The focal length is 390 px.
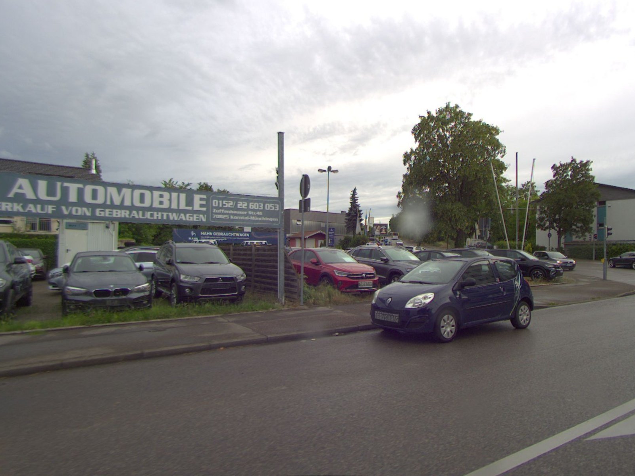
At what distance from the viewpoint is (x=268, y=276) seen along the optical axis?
11725 millimetres

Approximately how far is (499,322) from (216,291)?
6605mm

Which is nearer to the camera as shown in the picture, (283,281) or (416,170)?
(283,281)

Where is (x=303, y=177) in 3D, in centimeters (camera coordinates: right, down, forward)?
(-36, -148, 996)

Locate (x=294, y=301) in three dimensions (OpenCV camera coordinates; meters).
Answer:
(-0.59, 1.61, 10.26)

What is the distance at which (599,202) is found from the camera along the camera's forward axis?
51962 millimetres

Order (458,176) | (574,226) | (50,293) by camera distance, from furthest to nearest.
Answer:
1. (574,226)
2. (458,176)
3. (50,293)

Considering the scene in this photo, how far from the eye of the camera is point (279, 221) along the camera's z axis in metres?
10.5

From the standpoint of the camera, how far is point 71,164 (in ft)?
122

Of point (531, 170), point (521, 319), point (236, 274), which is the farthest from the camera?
point (531, 170)

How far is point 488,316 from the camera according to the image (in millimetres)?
7392

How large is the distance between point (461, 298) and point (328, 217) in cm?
7290

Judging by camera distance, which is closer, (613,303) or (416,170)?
(613,303)

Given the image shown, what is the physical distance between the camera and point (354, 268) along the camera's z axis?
11.5 m

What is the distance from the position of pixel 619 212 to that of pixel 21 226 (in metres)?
65.2

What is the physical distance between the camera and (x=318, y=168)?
35.1 m

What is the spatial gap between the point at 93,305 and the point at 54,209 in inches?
78.2

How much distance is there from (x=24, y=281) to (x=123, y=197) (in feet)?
13.7

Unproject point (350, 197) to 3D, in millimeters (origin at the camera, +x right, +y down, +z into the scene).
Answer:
(6479, -7646, 77174)

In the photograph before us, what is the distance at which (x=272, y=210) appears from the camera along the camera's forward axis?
10.4 m

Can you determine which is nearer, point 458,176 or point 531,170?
point 531,170

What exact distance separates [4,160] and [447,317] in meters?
40.6

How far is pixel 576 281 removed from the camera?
705 inches
